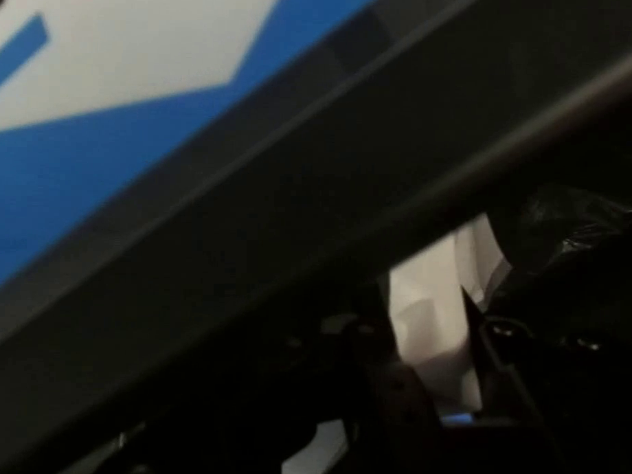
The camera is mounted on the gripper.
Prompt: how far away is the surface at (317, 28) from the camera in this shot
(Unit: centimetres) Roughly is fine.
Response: around 6 cm

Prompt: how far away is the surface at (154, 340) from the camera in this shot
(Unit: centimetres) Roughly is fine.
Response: around 7 cm

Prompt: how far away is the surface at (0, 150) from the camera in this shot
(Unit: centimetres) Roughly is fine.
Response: around 8 cm

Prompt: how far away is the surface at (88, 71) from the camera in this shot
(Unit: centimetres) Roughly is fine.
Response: around 8 cm

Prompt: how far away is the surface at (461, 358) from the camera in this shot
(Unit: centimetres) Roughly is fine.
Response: around 13 cm

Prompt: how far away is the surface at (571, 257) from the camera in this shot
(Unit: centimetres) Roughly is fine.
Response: around 41 cm

